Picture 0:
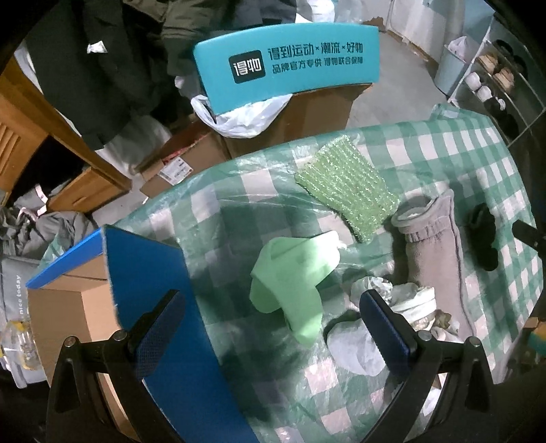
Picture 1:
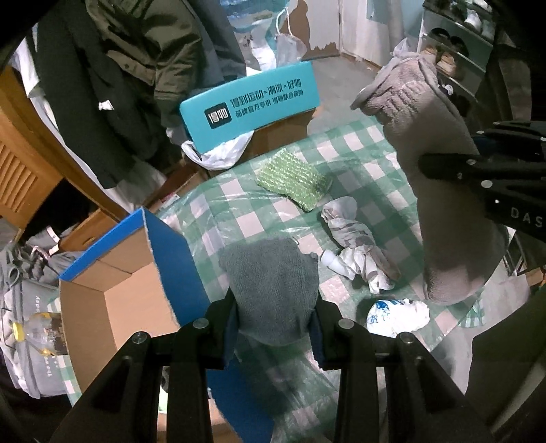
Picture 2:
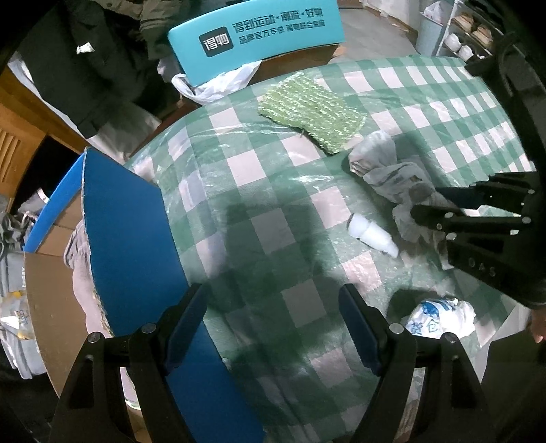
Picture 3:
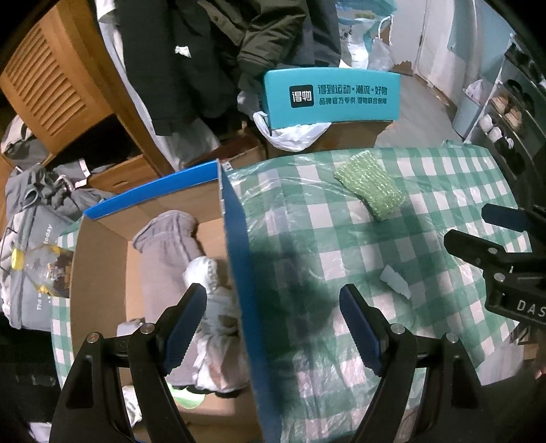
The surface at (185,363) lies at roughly 17.1 centimeters from the camera.
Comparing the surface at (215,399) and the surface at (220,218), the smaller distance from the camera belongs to the surface at (215,399).
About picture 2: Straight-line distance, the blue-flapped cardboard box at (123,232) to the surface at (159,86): 69.3 centimeters.
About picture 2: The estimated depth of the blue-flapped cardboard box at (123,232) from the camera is 12.7 centimeters.
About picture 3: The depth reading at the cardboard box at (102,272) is 22.9 centimeters.
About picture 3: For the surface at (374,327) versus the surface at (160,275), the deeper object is the surface at (160,275).
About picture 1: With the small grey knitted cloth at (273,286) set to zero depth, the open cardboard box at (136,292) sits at 19.0 centimeters.
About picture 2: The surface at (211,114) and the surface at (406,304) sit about 29.3 centimeters from each other.
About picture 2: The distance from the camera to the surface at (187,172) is 20.3 centimeters.
